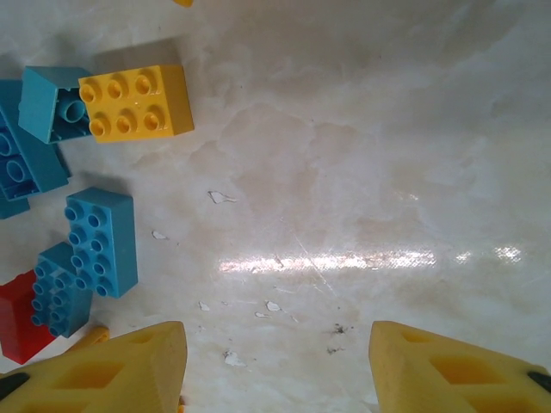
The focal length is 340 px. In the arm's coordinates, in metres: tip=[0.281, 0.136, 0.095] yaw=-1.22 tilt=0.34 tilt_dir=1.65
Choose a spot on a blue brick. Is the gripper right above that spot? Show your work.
Blue brick: pixel (52, 109)
Where the gripper would land: (332, 222)
Error right in the image: about -0.130 m
Error up in the image: about 0.056 m
Image right, in the arm's axes = (cos(yaw), sin(yaw)) = (cos(-1.22), sin(-1.22)) = (0.344, -0.939)
Image up, in the arm's axes = (-sin(yaw), cos(yaw)) = (0.939, 0.344)
Move = error right * image right + error up * image up = -0.130 * (0.344, -0.939) + 0.056 * (0.939, 0.344) = (0.008, 0.141) m
Target = tip + move = (0.281, 0.136) + (0.008, 0.141) = (0.289, 0.277) m
Length of the move = sqrt(0.008^2 + 0.141^2) = 0.141 m
Lined up (within 0.02 m)? 0.141 >= 0.02, so no
